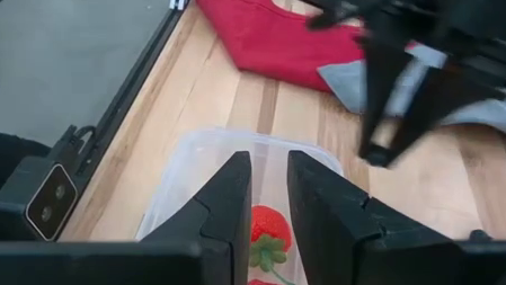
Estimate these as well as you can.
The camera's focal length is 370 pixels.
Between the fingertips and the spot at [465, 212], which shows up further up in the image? The fingertips.
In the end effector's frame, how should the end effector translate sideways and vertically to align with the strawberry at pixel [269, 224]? Right 13 mm; down 108 mm.
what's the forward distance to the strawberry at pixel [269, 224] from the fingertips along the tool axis 105 mm.
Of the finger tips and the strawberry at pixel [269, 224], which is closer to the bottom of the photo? The strawberry at pixel [269, 224].
